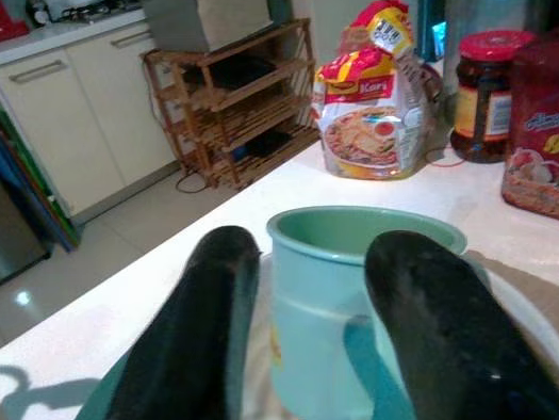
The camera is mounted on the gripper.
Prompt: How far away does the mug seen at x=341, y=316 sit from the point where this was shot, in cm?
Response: The camera is 15.0 cm from the mug seen at x=341, y=316.

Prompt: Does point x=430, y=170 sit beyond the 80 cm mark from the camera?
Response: nope

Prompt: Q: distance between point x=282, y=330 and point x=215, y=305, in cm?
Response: I get 10.8 cm.

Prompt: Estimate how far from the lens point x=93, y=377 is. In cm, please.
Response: Estimated at 28.0 cm.

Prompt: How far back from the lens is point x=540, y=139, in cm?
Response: I'd estimate 30.3 cm.

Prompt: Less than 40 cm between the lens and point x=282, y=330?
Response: yep

